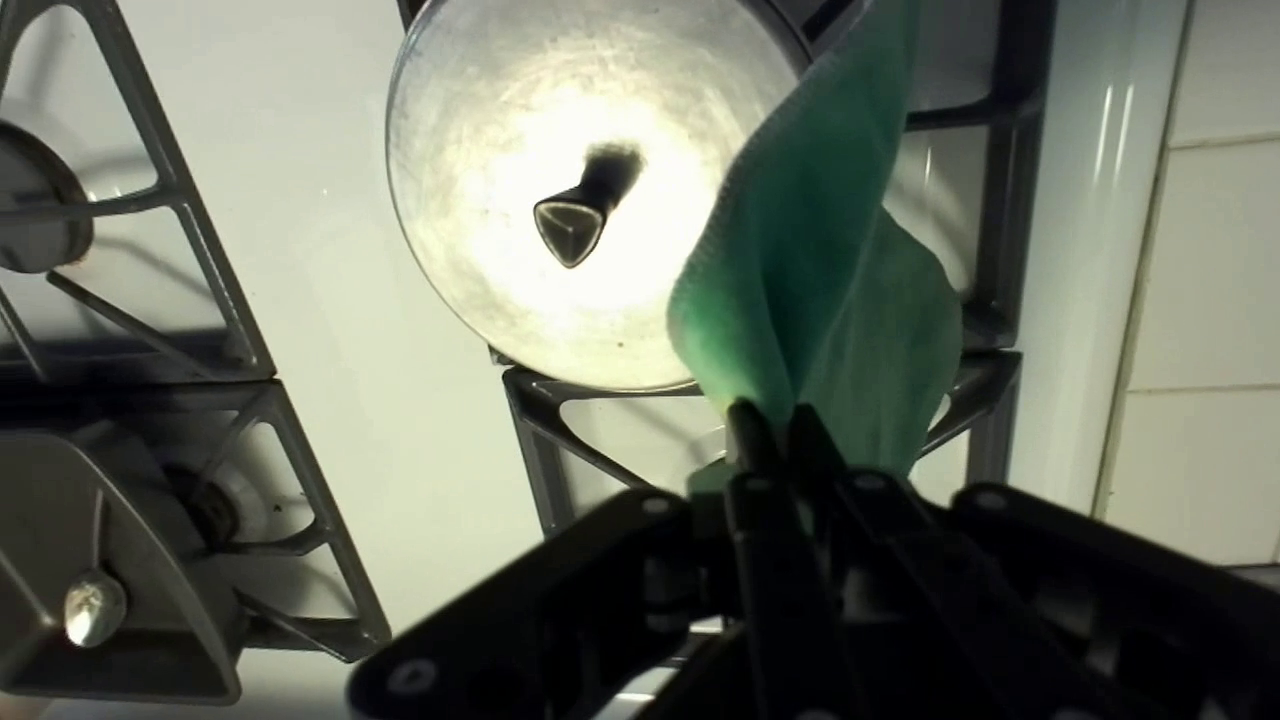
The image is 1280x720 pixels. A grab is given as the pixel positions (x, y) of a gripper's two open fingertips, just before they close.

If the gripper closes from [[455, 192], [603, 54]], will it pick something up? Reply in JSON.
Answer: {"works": false, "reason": "misses"}

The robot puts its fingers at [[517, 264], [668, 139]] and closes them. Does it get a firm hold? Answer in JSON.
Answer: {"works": true}

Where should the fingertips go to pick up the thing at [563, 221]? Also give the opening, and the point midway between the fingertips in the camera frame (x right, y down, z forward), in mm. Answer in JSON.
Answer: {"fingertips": [[541, 155], [633, 256]], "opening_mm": 44, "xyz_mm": [-19, -52, 244]}

